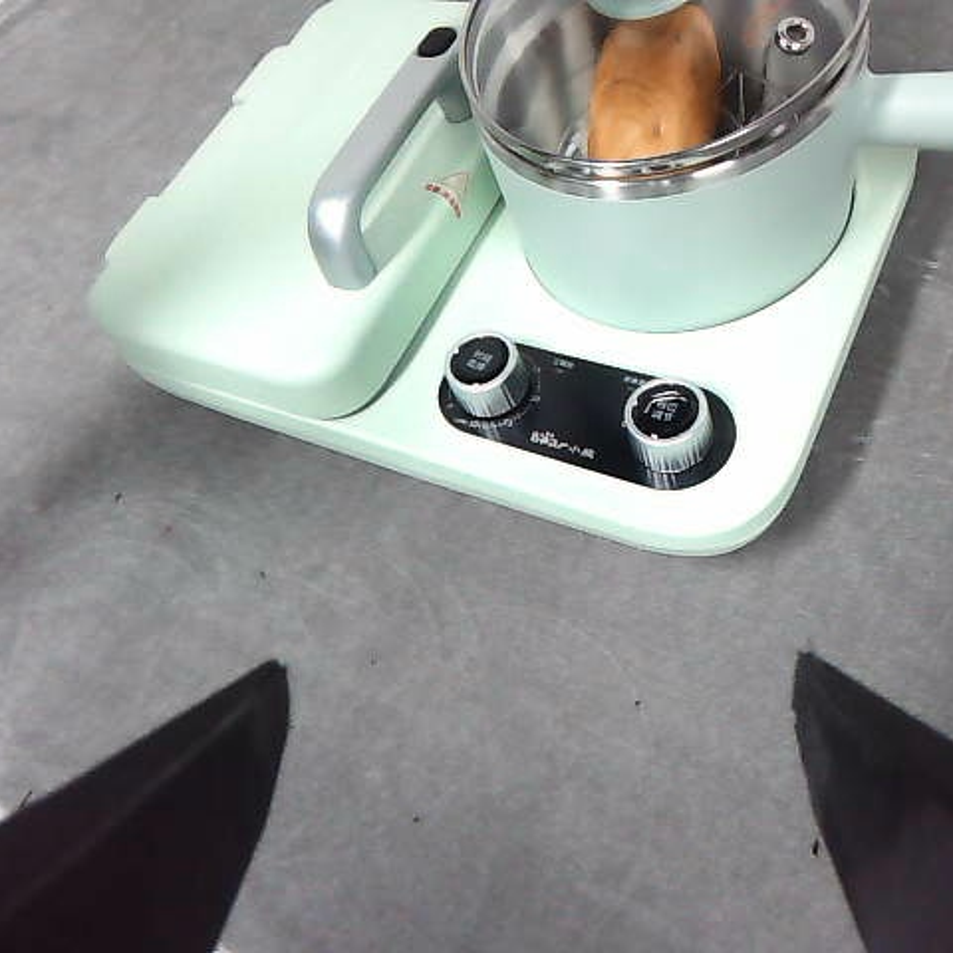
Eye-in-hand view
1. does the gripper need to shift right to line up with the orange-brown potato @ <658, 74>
yes
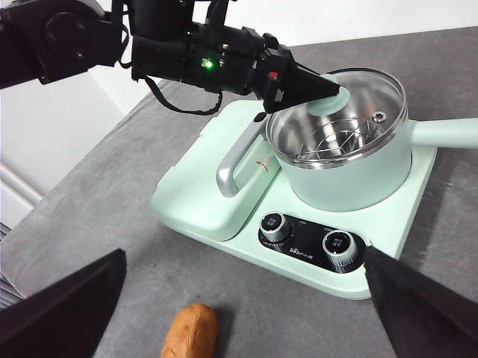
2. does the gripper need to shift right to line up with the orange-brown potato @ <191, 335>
no
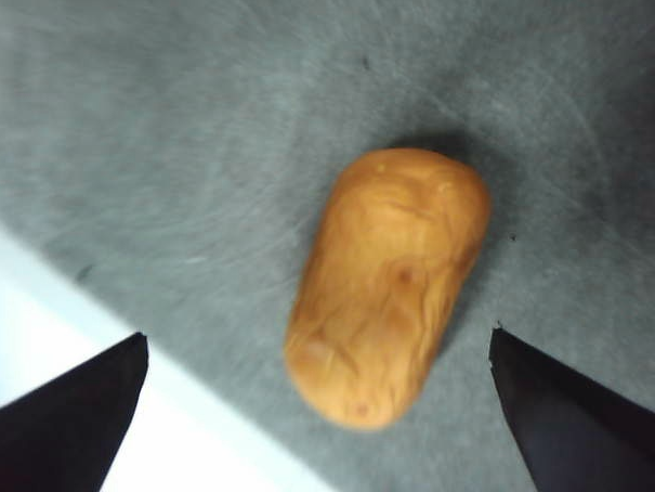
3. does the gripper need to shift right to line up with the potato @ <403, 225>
yes
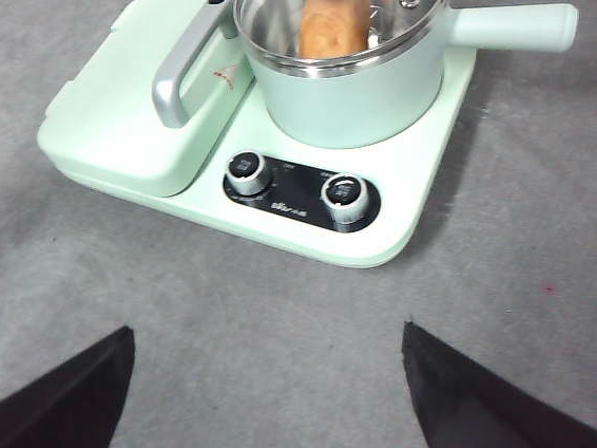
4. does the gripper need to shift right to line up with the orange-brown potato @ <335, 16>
yes
